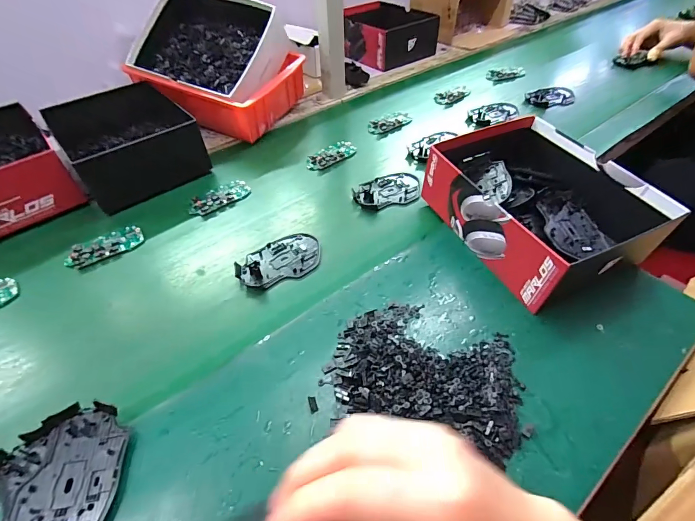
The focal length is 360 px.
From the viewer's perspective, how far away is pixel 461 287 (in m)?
0.45

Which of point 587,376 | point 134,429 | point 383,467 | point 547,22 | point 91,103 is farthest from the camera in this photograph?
point 547,22

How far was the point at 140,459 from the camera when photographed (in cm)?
32.0

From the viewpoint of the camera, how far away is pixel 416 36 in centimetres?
89.2

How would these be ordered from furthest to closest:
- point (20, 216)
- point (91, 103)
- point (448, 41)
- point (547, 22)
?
point (547, 22)
point (448, 41)
point (91, 103)
point (20, 216)

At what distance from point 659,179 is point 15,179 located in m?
1.35

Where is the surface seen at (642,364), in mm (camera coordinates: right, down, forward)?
(311, 110, 384)

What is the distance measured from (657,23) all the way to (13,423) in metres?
1.43

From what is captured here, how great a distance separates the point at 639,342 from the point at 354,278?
0.32 metres

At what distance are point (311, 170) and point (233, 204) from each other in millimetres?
147

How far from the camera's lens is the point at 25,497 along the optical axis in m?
0.29

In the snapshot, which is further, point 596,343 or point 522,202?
point 522,202

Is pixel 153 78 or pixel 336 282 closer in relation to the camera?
pixel 336 282

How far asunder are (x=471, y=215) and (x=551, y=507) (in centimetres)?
33.0

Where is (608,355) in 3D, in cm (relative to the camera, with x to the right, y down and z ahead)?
(28.1, 10.2, 39.1)

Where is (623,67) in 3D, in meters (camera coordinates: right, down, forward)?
(0.678, -0.475, 0.893)

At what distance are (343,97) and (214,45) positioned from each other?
0.898ft

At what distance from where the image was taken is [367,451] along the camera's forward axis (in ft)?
0.53

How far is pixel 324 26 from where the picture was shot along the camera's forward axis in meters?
0.69

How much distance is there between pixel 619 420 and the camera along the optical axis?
348 mm

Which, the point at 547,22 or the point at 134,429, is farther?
the point at 547,22

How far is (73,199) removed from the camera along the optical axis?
0.56 m

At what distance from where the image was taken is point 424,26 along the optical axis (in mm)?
894
